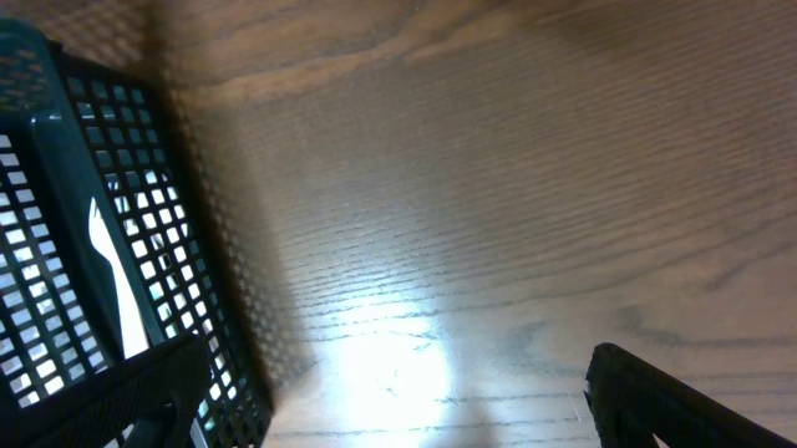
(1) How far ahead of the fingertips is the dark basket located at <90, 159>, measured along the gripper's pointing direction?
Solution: Estimated 11.2 cm.
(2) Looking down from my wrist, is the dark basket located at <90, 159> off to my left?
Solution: Yes
